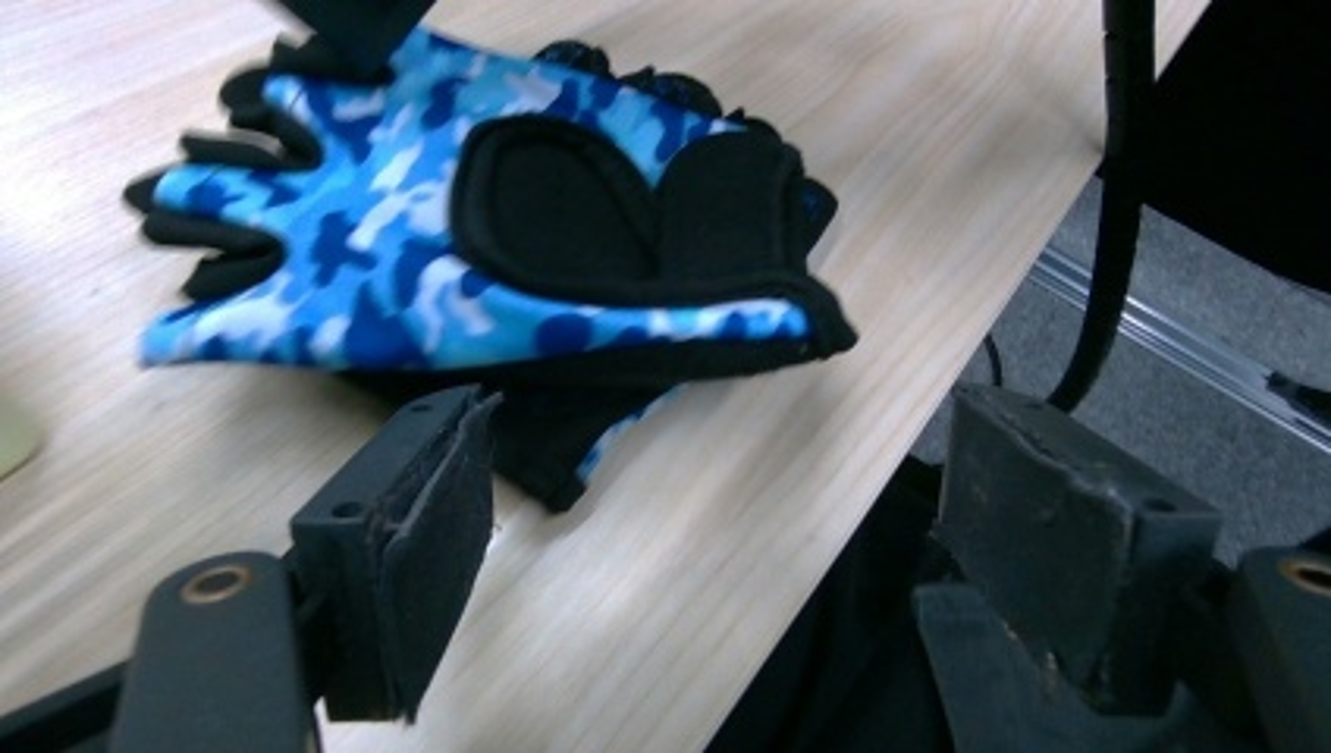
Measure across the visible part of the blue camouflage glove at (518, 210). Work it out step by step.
Physical size ≈ 13.2 cm
Edge pixels: (133, 187), (819, 228)
Size in the image = √((819 - 133)² + (228 - 187)²) = 687 px
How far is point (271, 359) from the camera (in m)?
0.103
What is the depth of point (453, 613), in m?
0.082
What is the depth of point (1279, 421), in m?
0.951
